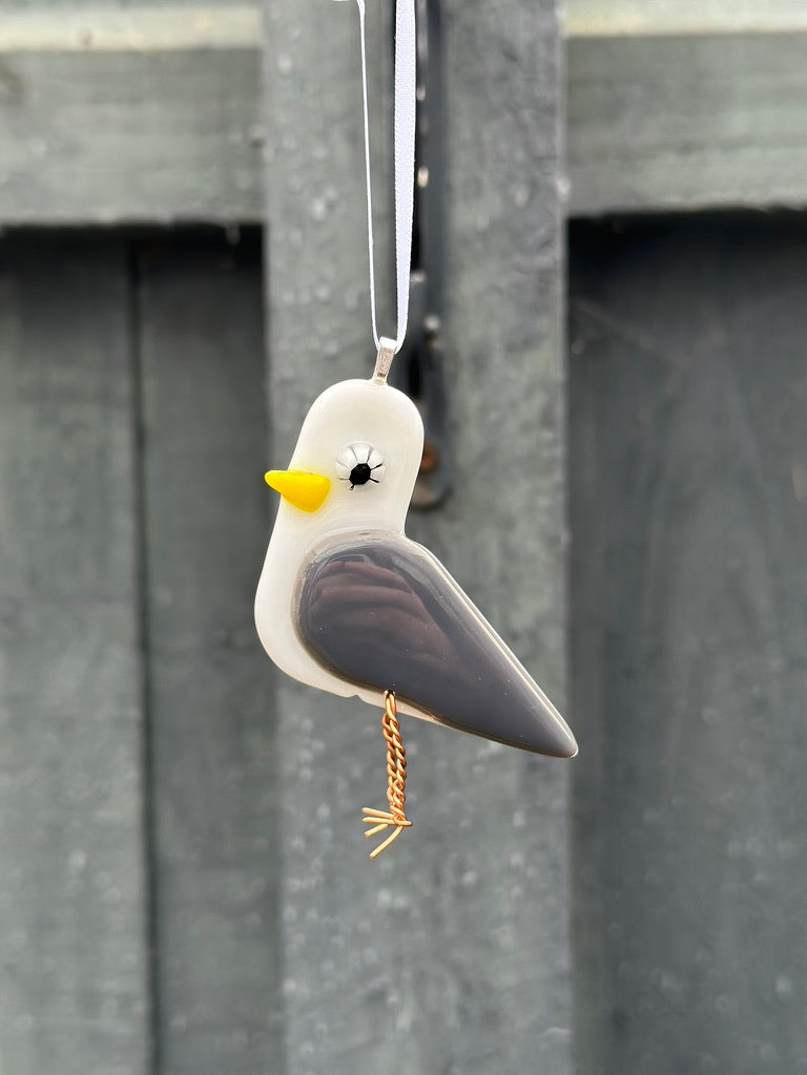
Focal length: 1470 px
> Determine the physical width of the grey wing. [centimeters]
2.7 cm wide.
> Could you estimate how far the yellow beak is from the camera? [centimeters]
Approximately 31.7 cm.
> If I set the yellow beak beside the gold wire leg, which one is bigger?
the gold wire leg
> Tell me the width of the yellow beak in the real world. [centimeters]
It measures about 0.8 cm.
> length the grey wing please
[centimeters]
Approximately 7.0 cm.
